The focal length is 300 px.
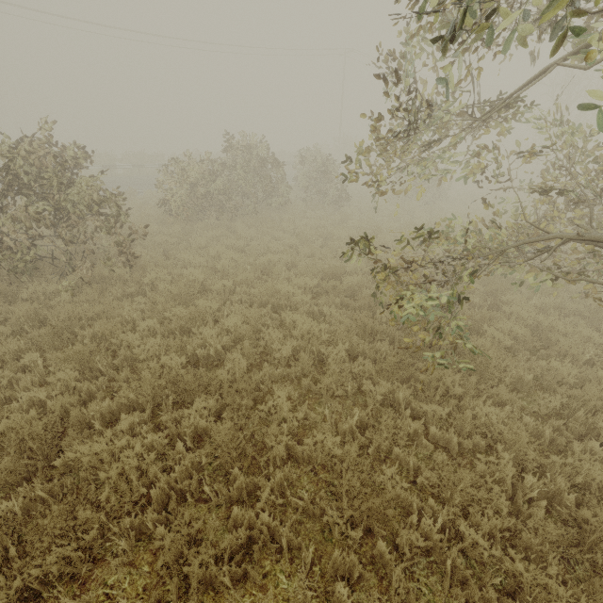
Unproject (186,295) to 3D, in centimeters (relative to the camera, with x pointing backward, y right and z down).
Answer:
(-725, -277, -15)

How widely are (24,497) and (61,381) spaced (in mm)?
1607

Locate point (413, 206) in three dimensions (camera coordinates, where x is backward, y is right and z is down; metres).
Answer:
(-17.11, 6.34, -5.37)

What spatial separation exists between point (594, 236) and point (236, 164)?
1306 cm

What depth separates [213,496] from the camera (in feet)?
11.4

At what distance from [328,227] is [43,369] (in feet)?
34.4

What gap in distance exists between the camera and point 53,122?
24.3 feet

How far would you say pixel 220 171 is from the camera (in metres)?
13.9

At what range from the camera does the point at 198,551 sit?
3.17 meters

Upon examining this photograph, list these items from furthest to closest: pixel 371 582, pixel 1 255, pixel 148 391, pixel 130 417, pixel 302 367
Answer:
pixel 1 255 → pixel 302 367 → pixel 148 391 → pixel 130 417 → pixel 371 582

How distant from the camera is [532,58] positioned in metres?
4.18

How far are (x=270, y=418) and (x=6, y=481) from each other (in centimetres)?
326

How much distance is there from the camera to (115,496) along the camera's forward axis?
143 inches

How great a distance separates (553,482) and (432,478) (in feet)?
4.71

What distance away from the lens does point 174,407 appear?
457cm

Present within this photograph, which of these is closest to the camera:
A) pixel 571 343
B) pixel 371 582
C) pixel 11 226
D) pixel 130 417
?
pixel 371 582

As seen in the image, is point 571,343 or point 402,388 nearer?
point 402,388

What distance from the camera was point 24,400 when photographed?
14.6 feet

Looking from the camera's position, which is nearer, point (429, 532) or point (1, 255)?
point (429, 532)

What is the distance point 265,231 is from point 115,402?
8.92m

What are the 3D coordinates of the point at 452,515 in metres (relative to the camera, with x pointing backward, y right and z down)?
(-3.50, 1.75, 2.49)

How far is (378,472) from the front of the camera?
12.8ft

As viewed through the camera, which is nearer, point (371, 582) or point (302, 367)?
point (371, 582)
